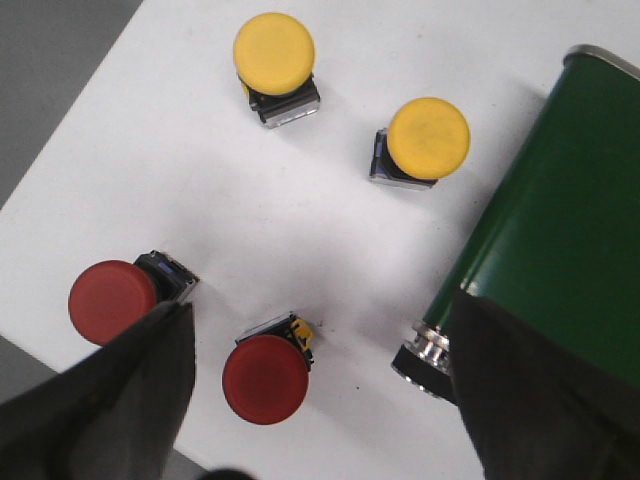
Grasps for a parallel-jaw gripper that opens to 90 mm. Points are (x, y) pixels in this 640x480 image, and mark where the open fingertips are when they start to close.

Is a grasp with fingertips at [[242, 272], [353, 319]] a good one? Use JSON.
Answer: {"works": false, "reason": "misses"}

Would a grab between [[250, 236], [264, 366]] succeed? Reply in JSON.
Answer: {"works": false, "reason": "finger_hits_object"}

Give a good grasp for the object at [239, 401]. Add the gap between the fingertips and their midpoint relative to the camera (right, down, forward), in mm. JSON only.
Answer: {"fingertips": [[214, 343], [328, 387]], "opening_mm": 62, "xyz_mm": [-25, 75, 249]}

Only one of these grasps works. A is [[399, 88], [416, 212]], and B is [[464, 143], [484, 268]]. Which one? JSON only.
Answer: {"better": "A", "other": "finger_hits_object"}

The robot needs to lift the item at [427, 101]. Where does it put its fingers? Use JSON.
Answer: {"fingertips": [[375, 109], [459, 192]]}

